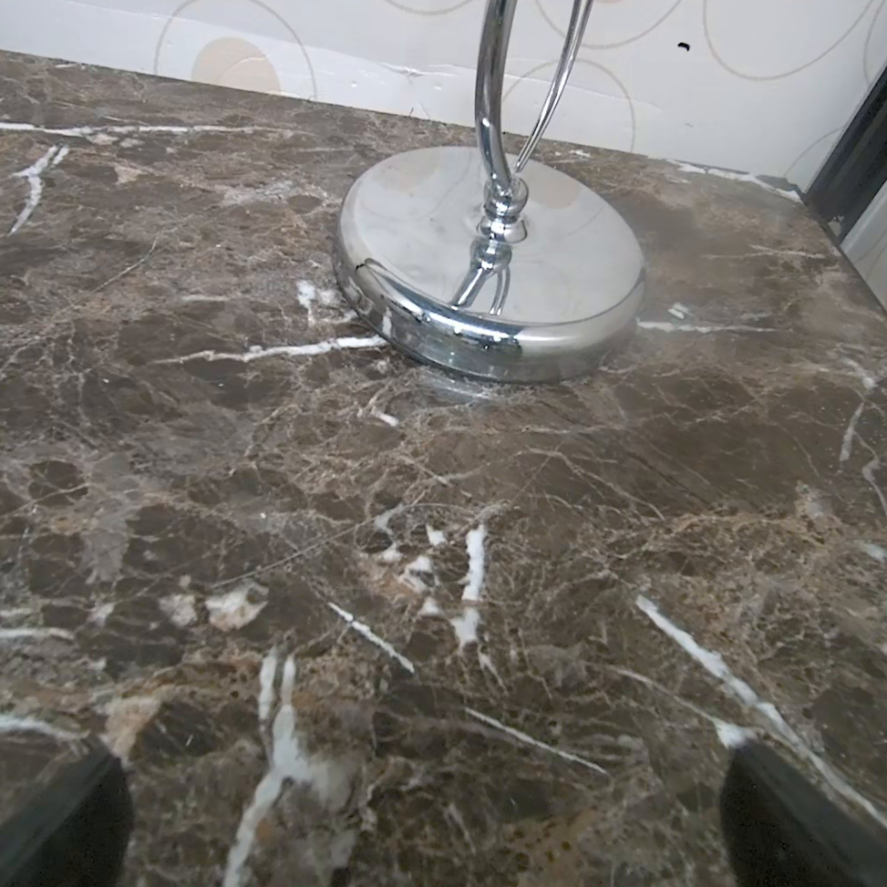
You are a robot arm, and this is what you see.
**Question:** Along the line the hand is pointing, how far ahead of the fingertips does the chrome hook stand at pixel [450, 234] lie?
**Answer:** Roughly 21.5 cm ahead of the tips.

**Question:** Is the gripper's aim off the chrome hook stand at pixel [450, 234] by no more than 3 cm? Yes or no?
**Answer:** no

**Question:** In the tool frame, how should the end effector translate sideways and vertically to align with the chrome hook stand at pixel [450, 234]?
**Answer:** It's 0.8 cm right and 3.9 cm up.

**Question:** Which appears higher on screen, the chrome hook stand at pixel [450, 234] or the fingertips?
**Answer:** The chrome hook stand at pixel [450, 234] is higher in the photo.

